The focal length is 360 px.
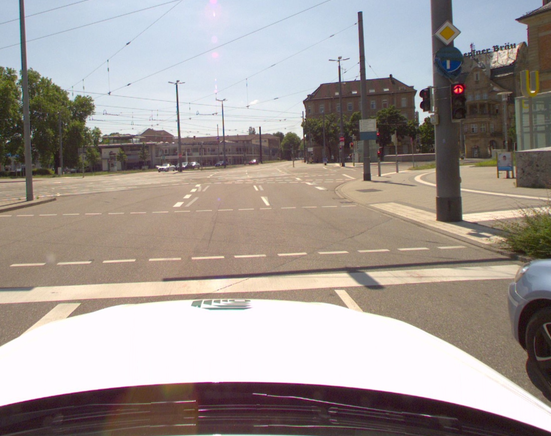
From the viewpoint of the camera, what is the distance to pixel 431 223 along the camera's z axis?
9.12 metres

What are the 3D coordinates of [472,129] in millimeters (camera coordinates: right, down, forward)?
(41815, -19361, 84901)

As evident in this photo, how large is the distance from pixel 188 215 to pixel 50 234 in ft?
12.8

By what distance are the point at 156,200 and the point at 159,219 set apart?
5.28 m

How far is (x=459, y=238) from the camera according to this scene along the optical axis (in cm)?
766

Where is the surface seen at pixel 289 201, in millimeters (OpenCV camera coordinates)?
(441, -639, 14052)

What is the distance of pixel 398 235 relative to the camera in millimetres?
7922

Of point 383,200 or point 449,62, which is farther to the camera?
point 383,200

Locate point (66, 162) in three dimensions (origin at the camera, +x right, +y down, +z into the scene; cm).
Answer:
(-4528, -1146, 7192)

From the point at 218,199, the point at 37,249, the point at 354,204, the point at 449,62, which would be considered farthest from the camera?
the point at 218,199

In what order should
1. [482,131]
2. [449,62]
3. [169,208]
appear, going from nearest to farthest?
[449,62] < [169,208] < [482,131]

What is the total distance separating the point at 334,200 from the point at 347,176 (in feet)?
47.7

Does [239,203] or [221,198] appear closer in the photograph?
[239,203]

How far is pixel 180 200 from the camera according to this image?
14641 mm

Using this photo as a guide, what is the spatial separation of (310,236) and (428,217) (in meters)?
3.84

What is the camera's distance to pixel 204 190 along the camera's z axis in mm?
18772

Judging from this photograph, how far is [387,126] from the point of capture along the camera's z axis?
7777 centimetres

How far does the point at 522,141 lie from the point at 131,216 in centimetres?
2182

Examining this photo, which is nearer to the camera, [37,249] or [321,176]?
[37,249]

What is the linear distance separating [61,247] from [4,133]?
62.5 meters

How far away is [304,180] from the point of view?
25496mm

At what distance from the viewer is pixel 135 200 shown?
1466cm

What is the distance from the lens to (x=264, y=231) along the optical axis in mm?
8188
